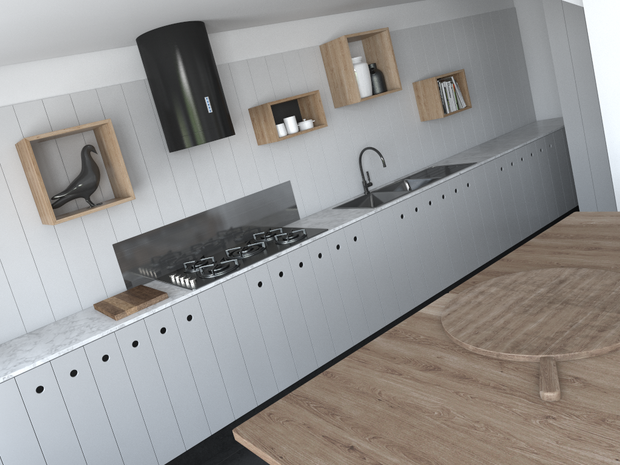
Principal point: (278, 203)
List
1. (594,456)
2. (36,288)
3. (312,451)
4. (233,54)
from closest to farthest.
1. (594,456)
2. (312,451)
3. (36,288)
4. (233,54)

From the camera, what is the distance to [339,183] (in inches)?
163

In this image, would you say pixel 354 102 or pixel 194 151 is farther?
pixel 354 102

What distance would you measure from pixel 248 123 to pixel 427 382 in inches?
101

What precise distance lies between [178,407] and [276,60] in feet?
7.81

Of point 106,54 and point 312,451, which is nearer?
point 312,451

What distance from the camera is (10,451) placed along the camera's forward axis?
7.62ft

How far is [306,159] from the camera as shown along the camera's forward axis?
3.96 metres

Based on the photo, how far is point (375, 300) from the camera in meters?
3.55

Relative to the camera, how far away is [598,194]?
4.54 meters

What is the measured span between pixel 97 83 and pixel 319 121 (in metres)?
1.51

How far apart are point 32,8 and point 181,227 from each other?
1.65 meters

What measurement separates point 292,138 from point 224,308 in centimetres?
148

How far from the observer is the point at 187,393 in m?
2.79

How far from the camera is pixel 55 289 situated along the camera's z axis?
297 centimetres

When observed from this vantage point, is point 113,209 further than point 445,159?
No

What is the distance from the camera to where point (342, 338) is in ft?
11.1

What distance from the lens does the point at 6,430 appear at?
2316 millimetres

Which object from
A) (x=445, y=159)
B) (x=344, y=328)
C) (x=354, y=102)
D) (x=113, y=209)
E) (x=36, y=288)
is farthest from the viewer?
(x=445, y=159)

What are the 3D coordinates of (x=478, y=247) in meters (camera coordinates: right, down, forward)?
(1.56, 0.34, 4.18)

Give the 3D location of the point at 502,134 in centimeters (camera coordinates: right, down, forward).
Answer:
(223, -69, 534)

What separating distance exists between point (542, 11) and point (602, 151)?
1.72 m

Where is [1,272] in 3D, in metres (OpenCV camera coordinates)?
(-1.46, 0.36, 2.82)
